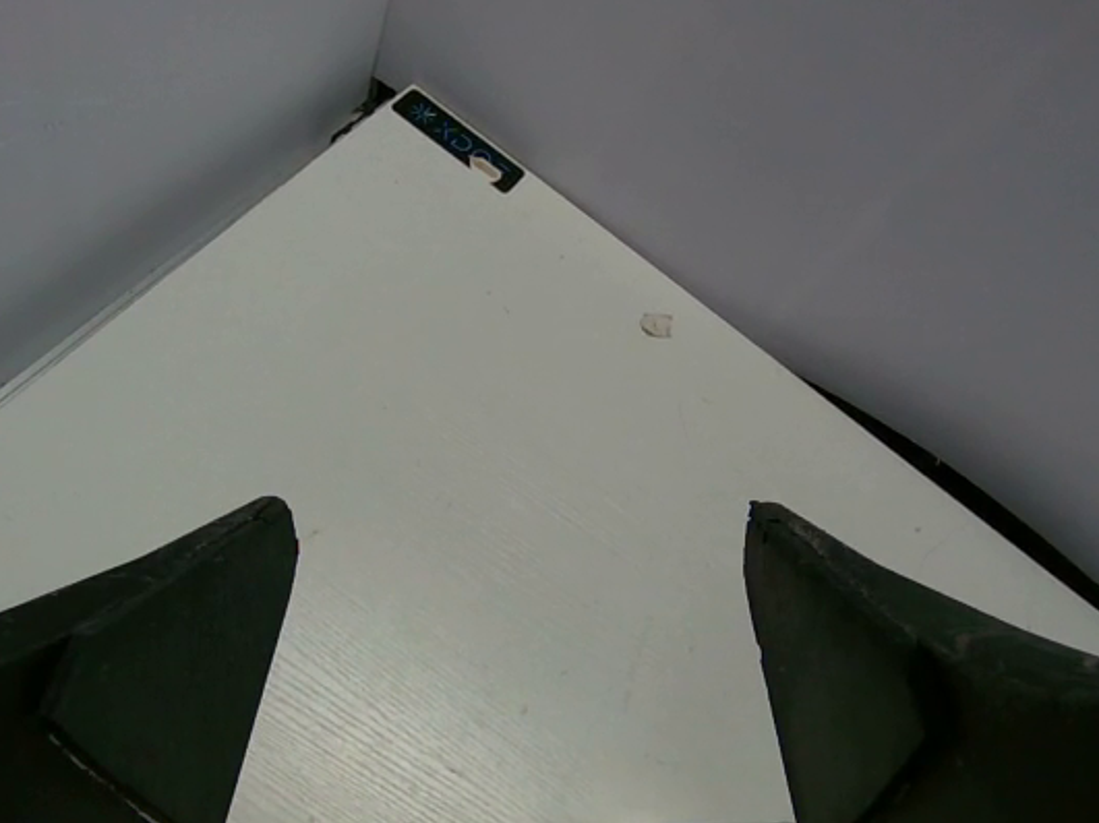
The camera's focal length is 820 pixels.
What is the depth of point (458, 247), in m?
0.582
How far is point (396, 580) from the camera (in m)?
0.458
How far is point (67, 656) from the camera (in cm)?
7.9
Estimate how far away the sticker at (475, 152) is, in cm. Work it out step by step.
Real size ≈ 11.0 cm
Opposite edges: (401, 97), (516, 183)
Size in pixels = sqrt((516 - 401)^2 + (183 - 97)^2) = 144 px
Depth = focal length * real size / size in pixels = 820 * 11.0 / 144 = 62.6 cm
